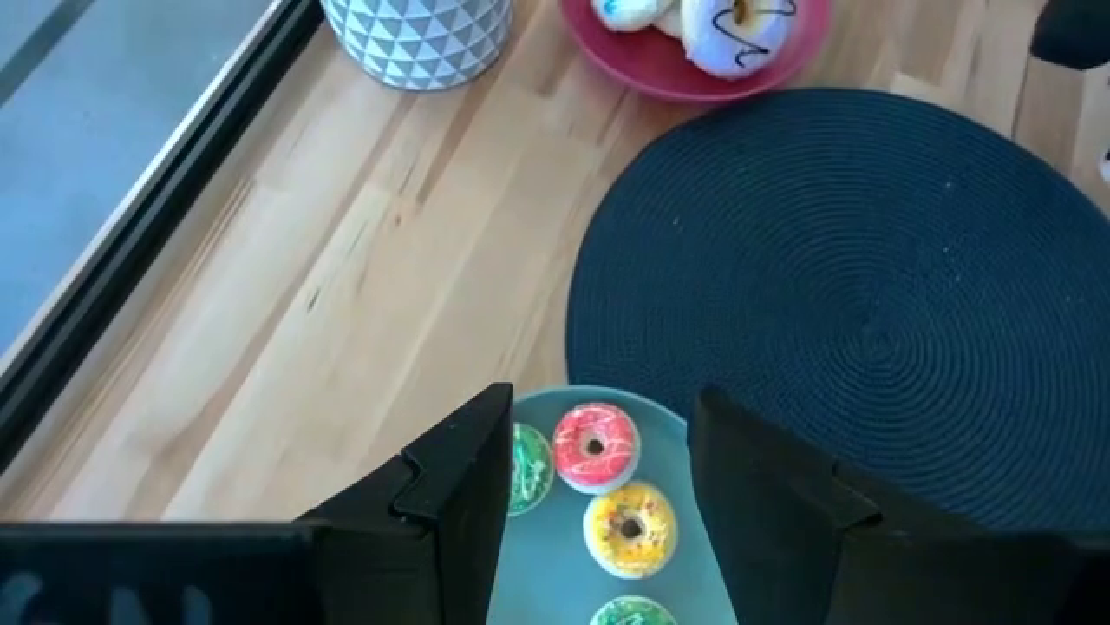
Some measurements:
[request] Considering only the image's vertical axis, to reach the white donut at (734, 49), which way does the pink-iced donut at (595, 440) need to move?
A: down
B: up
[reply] B
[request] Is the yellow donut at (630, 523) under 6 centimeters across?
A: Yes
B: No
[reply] A
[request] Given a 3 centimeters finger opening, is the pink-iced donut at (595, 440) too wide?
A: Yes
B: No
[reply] A
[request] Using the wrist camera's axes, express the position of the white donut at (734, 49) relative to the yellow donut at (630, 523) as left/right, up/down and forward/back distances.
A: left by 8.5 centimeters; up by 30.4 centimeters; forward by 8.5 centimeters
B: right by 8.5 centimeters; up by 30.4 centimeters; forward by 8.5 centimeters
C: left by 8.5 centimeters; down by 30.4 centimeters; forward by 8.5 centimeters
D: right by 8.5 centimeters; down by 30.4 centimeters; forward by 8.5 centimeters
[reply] B
